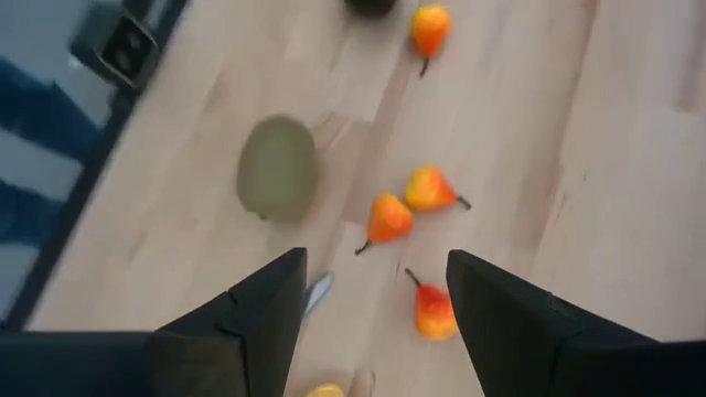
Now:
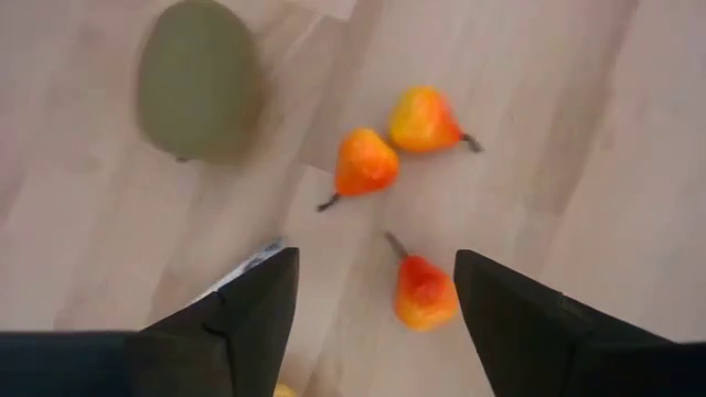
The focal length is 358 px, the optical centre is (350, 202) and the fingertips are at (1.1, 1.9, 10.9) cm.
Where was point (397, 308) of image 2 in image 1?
[417, 323]
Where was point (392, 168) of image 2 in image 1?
[408, 221]
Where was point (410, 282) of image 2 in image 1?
[424, 303]
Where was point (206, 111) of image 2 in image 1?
[285, 186]
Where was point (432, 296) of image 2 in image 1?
[442, 312]
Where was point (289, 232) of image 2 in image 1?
[334, 270]
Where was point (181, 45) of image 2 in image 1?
[270, 145]
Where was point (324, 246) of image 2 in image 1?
[360, 280]
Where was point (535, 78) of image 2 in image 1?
[506, 156]
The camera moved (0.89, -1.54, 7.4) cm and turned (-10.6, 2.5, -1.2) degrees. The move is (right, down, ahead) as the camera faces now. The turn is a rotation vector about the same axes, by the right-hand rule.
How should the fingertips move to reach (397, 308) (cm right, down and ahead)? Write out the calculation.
In image 1: (417, 323)
Lens distortion: small
Corrected for the turn = (417, 323) rotated by (10.6, -2.5, 1.2) degrees = (397, 253)
Shift in y = 253 - 308 = -55 px
Pixels from centre = 253 - 202 = 51 px
Depth = (focal length · move down - pixels from centre · move ahead) / shift = (358 · (-1.54) - 51 · 7.4) / (-55) = (-551.32 - 377.4) / (-55) = -928.72 / (-55) = 16.9 cm
Right of the camera = (x - centre x) · depth / focal length = (397 - 350) · 16.9 / 358 = 2.2 cm
Down from the camera = (y - centre y) · depth / focal length = (308 - 202) · 16.9 / 358 = 5.0 cm
Offset = (right, down, depth) - fingertips = (2.2, 5.0, 16.9) - (1.1, 1.9, 10.9) = (1.1, 3.1, 6.0) cm
Between the fingers? no
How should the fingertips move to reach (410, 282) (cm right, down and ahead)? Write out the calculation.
In image 1: (424, 303)
Lens distortion: small
Corrected for the turn = (424, 303) rotated by (10.6, -2.5, 1.2) degrees = (404, 235)
Shift in y = 235 - 282 = -47 px
Pixels from centre = 235 - 202 = 33 px
Depth = (focal length · move down - pixels from centre · move ahead) / shift = (358 · (-1.54) - 33 · 7.4) / (-47) = (-551.32 - 244.2) / (-47) = -795.52 / (-47) = 16.9 cm
Right of the camera = (x - centre x) · depth / focal length = (410 - 350) · 16.9 / 358 = 2.8 cm
Down from the camera = (y - centre y) · depth / focal length = (282 - 202) · 16.9 / 358 = 3.8 cm
Offset = (right, down, depth) - fingertips = (2.8, 3.8, 16.9) - (1.1, 1.9, 10.9) = (1.7, 1.9, 6.0) cm
Between the fingers? no
